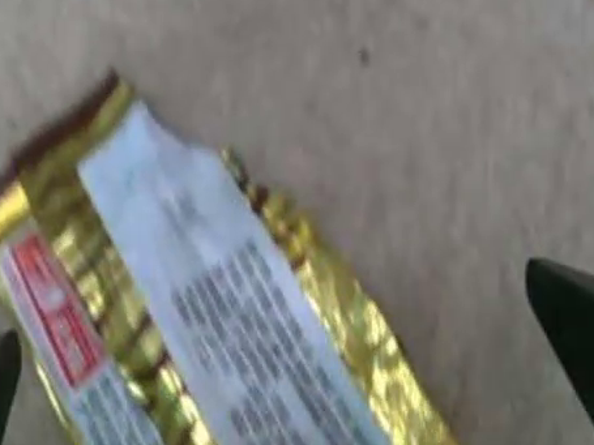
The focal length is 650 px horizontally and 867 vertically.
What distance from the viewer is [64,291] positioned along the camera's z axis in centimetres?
13.6

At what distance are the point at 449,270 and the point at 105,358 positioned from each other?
7.4 cm

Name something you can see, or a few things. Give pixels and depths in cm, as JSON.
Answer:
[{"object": "wrapper", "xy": [244, 369], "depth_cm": 13.2}]

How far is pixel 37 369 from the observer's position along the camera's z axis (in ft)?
0.437

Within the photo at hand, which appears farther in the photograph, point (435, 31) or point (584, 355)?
point (435, 31)

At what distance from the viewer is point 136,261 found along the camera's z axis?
138 mm

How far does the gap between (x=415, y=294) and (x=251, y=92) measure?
1.96 inches

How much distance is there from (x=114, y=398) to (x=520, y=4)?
0.372 feet

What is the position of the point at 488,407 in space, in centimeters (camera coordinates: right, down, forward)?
(3.8, 2.8, 13.4)

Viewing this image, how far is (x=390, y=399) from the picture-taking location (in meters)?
0.129

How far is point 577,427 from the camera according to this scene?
0.438 feet

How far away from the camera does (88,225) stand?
139 millimetres

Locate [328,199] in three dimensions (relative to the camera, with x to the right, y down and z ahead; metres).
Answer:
(0.006, -0.004, 0.142)

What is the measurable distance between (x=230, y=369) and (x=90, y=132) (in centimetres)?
5.3

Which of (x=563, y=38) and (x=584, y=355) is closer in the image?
(x=584, y=355)

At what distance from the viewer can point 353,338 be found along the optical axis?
0.132 metres

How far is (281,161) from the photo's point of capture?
14.4cm
